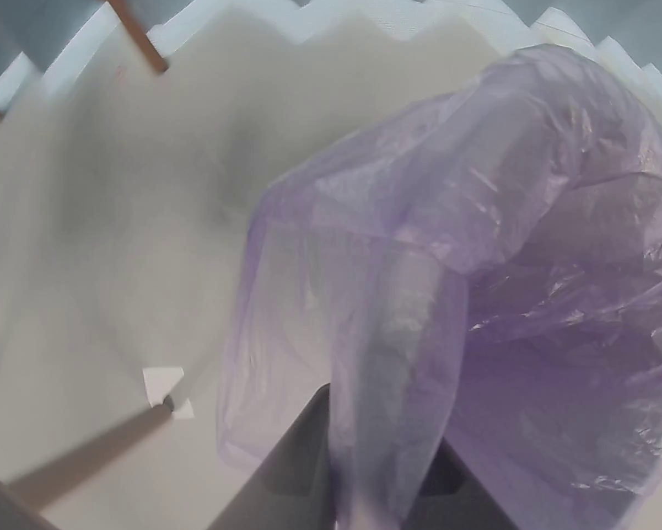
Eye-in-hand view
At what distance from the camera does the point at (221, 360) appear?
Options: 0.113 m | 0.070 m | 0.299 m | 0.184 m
0.299 m
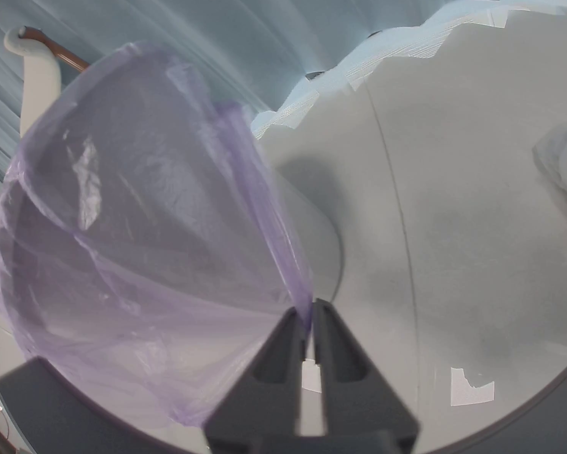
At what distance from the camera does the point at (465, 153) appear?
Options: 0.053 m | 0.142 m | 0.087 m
0.142 m
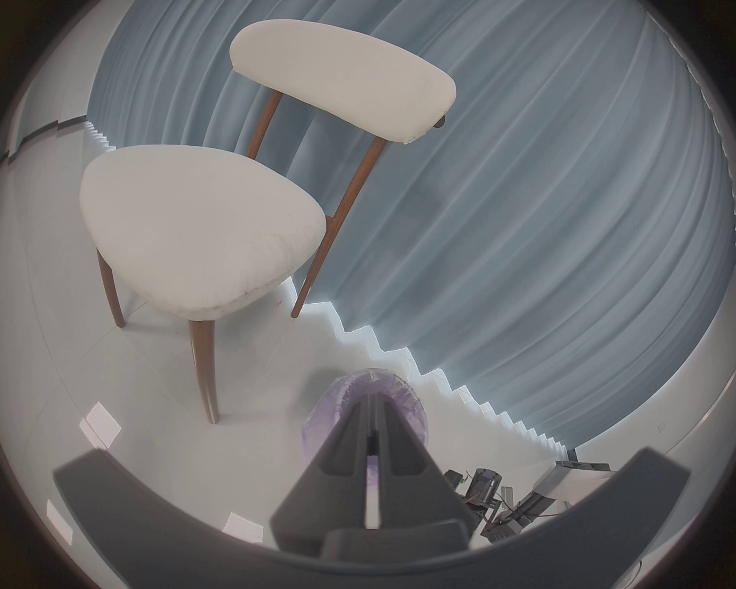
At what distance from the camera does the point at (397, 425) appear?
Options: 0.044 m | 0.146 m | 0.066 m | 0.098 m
0.066 m
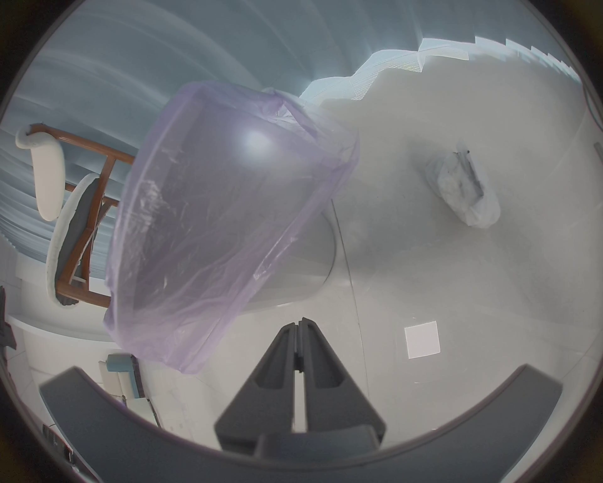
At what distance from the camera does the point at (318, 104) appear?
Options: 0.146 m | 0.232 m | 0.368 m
0.368 m
